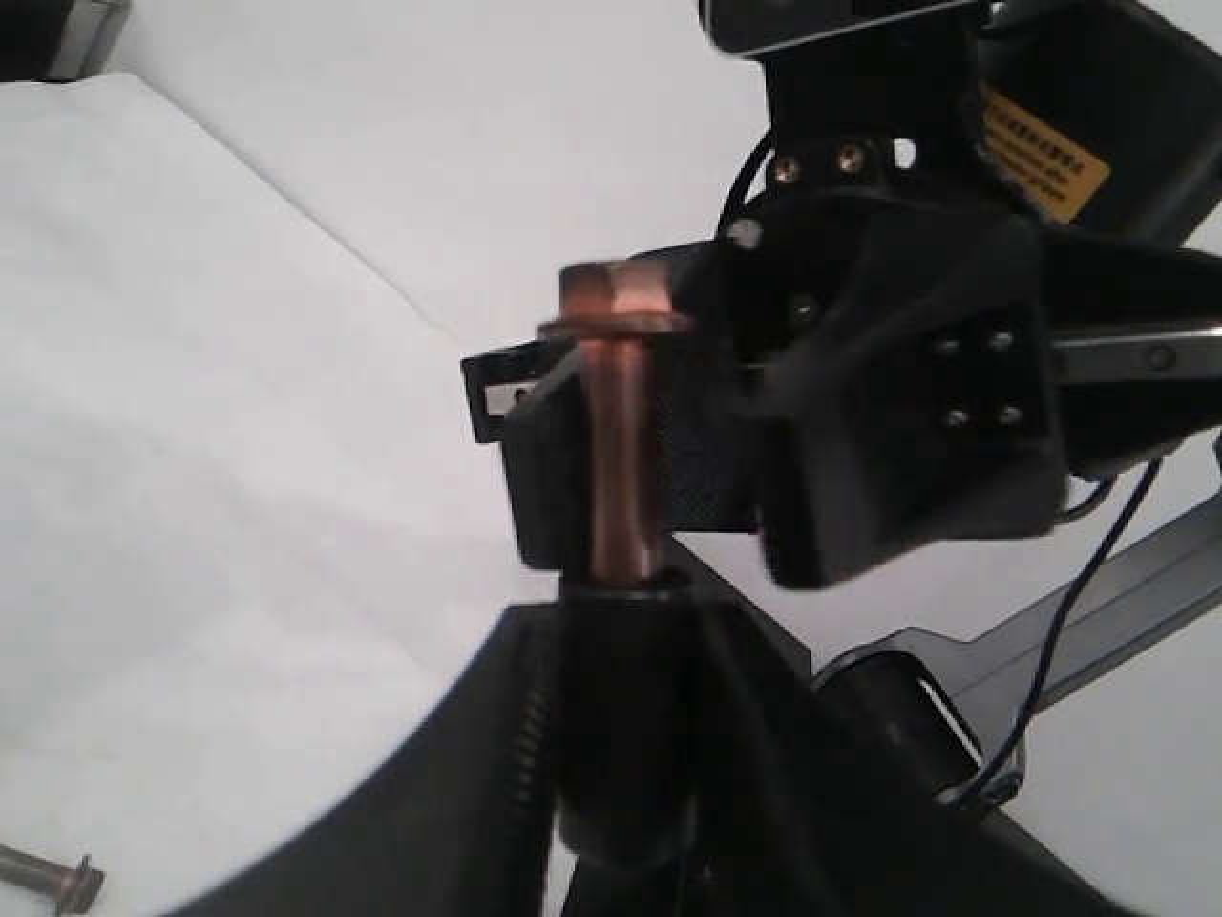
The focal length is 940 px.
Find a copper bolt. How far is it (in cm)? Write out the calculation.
Location: (615, 440)
Edges: (611, 262), (656, 564)
Size in pixels = sqrt((656 - 611)^2 + (564 - 262)^2) = 305 px
Real size ≈ 3.5 cm
Depth = focal length * real size / size in pixels = 940 * 3.5 / 305 = 10.8 cm
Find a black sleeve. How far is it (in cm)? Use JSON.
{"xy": [621, 765], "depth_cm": 10.4}
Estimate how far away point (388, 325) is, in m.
0.778
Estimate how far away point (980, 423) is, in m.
0.151
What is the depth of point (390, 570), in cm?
55.0
